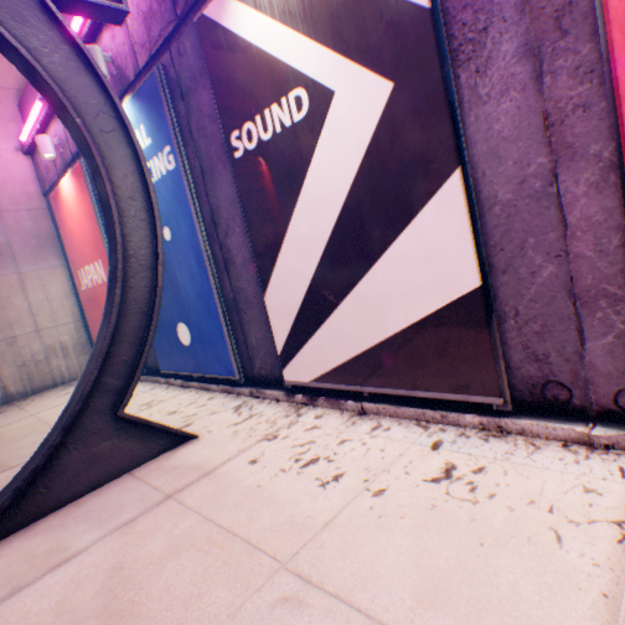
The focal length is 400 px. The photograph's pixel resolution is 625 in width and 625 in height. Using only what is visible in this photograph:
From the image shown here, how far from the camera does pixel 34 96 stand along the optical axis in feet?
29.5

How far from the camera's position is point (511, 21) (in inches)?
101

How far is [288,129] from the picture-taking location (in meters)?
3.89

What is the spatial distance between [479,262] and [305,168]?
1891 millimetres

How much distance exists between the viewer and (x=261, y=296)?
16.7ft

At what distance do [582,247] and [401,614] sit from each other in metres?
2.41

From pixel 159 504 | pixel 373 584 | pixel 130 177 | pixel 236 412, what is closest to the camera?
pixel 373 584

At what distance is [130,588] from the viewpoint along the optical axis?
2.45 m

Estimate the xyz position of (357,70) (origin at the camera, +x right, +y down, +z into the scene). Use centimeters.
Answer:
(37, -198, 322)

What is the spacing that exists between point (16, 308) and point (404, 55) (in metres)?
10.5

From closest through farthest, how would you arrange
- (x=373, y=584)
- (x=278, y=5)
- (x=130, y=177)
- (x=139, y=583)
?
1. (x=373, y=584)
2. (x=139, y=583)
3. (x=278, y=5)
4. (x=130, y=177)

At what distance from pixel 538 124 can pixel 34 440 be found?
24.1 ft

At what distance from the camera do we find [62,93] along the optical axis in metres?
3.83

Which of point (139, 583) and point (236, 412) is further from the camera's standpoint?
point (236, 412)

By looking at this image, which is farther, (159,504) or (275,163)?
(275,163)

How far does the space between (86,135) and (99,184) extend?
47cm

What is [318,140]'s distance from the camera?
3677mm

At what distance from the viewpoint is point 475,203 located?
3.01m

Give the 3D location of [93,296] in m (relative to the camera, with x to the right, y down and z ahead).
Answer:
(-5.10, -0.37, 9.21)

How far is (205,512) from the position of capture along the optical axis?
10.0 feet

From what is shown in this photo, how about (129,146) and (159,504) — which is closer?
(159,504)

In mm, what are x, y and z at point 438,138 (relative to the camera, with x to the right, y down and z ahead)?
(932, -1292, 2926)

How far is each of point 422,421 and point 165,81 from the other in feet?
17.5
